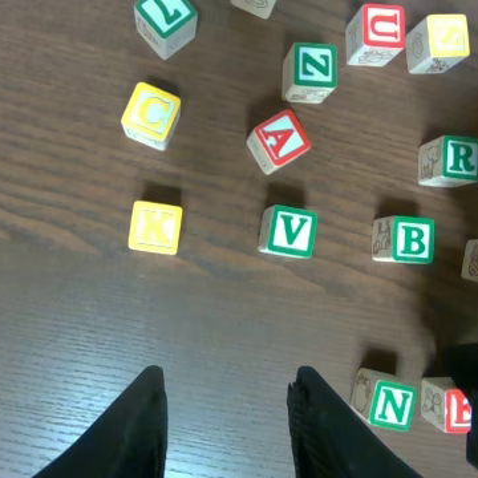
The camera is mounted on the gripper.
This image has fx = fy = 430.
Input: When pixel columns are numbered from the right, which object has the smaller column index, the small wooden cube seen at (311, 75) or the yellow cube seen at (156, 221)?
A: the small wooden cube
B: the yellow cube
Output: A: the small wooden cube
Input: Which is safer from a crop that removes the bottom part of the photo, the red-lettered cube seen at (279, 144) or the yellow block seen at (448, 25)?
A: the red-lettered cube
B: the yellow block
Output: B: the yellow block
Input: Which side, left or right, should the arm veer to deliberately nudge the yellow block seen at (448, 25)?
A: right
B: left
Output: A: right
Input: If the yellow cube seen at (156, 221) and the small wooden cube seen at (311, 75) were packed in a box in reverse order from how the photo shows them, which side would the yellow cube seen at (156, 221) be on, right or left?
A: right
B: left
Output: A: right
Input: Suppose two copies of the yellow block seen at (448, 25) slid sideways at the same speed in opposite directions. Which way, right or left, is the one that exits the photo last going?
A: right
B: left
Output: B: left
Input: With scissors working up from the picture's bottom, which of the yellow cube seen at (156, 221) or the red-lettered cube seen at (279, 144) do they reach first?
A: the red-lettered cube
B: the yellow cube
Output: B: the yellow cube
